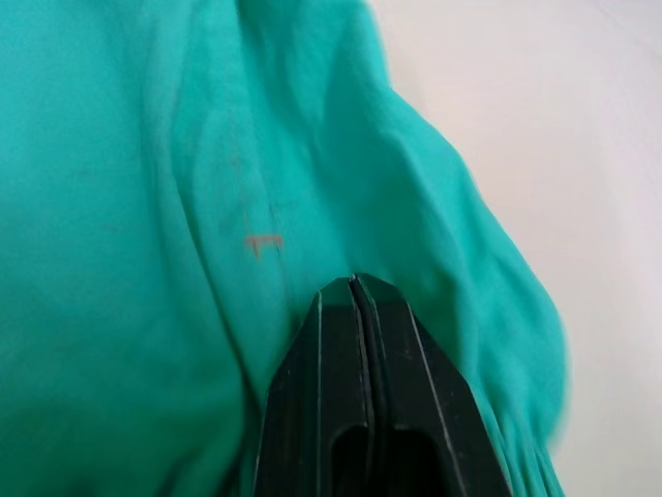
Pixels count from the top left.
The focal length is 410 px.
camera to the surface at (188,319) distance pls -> 0.084m
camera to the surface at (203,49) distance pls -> 0.105m
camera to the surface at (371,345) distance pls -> 0.067m
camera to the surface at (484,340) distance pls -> 0.091m
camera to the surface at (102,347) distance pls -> 0.082m
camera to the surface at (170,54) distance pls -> 0.102m
